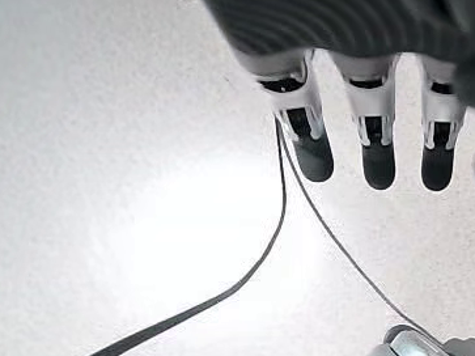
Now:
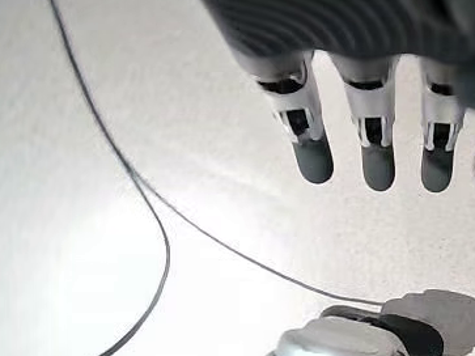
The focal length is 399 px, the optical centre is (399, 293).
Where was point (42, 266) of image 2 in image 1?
[184, 194]
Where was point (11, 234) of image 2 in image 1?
[172, 159]
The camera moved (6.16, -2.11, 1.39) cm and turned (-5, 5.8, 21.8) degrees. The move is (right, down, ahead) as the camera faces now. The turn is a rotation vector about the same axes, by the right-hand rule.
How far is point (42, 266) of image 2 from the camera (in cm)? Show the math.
In image 1: (184, 194)
Lens distortion: too large to triangulate
Depth by eye ≈ 58.4 cm
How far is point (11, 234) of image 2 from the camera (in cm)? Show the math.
In image 1: (172, 159)
Lens distortion: too large to triangulate
Depth by eye ≈ 57.9 cm
